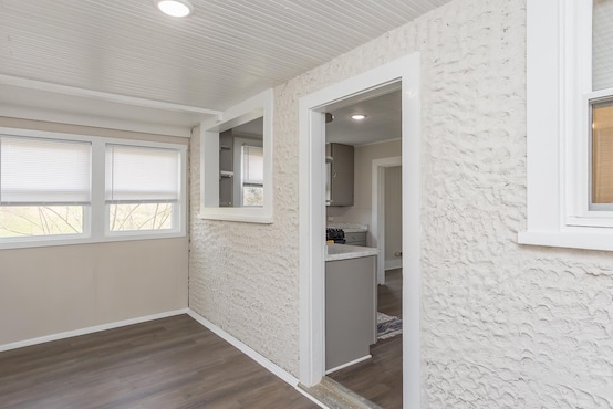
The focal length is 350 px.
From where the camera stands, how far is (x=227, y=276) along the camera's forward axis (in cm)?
360

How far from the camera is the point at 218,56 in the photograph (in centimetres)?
230

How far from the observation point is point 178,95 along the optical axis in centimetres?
312

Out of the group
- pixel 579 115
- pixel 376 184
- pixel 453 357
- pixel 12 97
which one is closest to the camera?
pixel 579 115

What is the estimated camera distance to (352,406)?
2.31 metres

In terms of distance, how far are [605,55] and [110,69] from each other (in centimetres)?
278

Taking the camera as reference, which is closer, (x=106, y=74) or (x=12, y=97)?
(x=106, y=74)

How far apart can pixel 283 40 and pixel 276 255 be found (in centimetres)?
162

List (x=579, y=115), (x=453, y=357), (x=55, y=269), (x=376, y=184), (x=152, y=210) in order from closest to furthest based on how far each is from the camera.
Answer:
(x=579, y=115) < (x=453, y=357) < (x=55, y=269) < (x=152, y=210) < (x=376, y=184)

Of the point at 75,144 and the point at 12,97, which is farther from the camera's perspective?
the point at 75,144

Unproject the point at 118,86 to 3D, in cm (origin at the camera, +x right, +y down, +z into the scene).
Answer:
(-151, -95, 284)

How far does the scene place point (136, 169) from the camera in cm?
414

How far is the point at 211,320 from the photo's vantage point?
391cm

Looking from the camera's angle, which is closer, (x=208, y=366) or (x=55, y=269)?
(x=208, y=366)

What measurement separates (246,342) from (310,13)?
9.12 feet

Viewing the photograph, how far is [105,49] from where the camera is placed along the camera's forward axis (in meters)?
2.15

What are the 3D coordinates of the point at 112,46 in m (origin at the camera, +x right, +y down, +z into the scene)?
(-1.17, -0.95, 2.12)

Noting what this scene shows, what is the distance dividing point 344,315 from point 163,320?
96.5 inches

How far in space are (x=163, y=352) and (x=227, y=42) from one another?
2.78m

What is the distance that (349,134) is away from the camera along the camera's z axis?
5.12m

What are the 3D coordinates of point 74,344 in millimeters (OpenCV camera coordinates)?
(-2292, 1385, 3498)

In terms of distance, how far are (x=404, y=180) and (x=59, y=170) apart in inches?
142

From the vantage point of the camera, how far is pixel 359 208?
620cm
